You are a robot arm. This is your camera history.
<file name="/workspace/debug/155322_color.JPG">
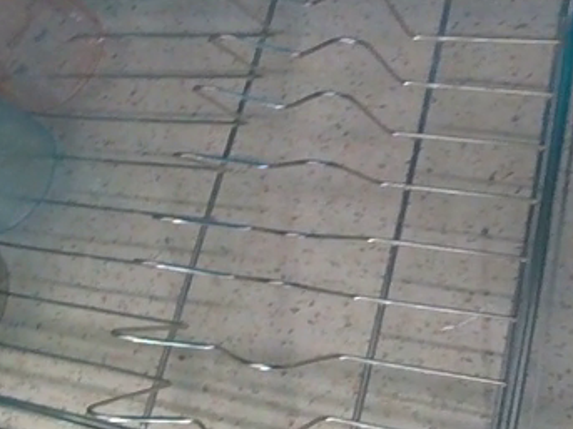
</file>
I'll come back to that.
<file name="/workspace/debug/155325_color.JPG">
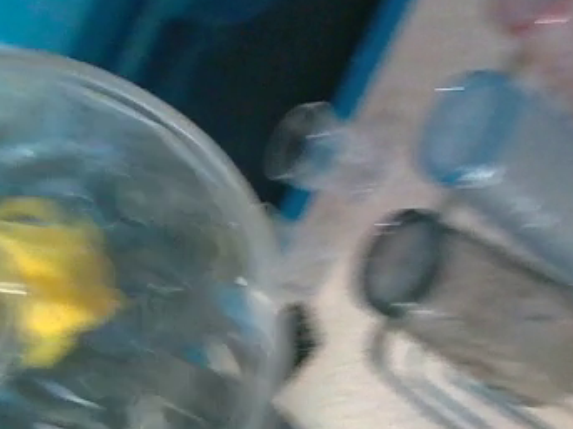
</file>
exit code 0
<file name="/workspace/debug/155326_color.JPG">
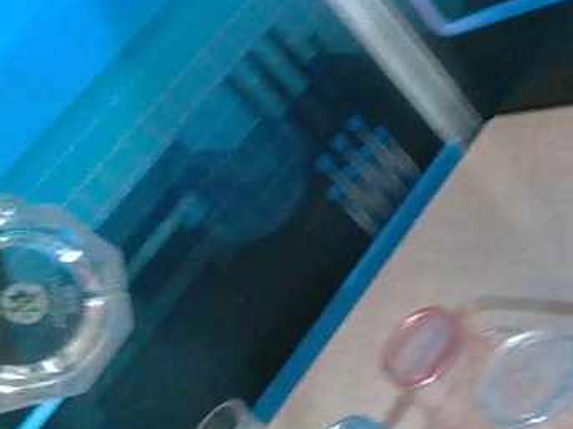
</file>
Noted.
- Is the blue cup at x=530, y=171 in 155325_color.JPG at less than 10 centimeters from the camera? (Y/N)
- N.
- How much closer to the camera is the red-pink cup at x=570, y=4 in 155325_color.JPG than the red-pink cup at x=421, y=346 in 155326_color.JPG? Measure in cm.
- 9.6 centimeters.
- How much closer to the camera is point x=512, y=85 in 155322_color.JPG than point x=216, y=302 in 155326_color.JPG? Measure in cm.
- 48.5 centimeters.
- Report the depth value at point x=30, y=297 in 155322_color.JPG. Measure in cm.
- 42.5 centimeters.
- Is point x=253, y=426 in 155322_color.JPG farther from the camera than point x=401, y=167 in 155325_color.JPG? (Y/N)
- N.
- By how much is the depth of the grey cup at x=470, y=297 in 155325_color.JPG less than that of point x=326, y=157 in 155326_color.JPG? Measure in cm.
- 55.7 centimeters.
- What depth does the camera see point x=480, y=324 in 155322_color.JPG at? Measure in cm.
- 31.6 centimeters.
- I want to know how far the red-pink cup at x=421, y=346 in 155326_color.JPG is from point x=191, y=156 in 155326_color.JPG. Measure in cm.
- 49.0 centimeters.
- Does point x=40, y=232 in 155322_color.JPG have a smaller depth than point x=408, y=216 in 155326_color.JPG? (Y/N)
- Y.
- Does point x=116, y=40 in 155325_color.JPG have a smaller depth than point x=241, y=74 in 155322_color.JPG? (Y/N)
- N.
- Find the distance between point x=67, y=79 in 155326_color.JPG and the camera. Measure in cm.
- 77.0 centimeters.
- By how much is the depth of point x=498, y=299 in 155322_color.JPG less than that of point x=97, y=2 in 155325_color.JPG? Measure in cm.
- 39.9 centimeters.
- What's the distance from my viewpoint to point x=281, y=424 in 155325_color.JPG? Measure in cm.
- 64.7 centimeters.
